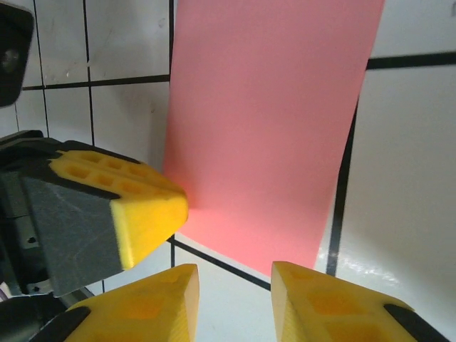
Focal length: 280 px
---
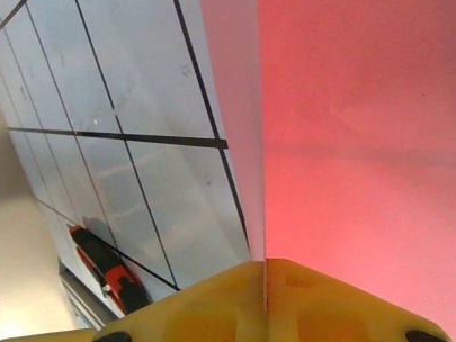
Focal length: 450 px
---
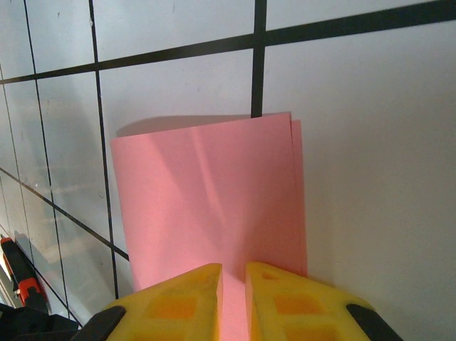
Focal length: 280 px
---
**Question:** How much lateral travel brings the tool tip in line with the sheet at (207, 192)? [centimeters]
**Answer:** Roughly 0.9 cm left.

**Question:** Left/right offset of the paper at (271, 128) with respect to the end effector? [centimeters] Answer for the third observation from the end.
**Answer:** Roughly 1.7 cm right for the paper at (271, 128).

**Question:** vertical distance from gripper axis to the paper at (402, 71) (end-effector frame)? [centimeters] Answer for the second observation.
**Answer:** That's 3.8 cm up, gripper frame.

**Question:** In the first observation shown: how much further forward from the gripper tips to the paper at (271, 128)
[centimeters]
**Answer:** 5.1 cm in the pointing direction.

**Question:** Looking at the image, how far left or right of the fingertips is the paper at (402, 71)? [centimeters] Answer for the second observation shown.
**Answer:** It's 3.1 cm right.

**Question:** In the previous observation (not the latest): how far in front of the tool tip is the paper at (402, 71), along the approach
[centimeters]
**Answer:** Looks like 2.6 cm.

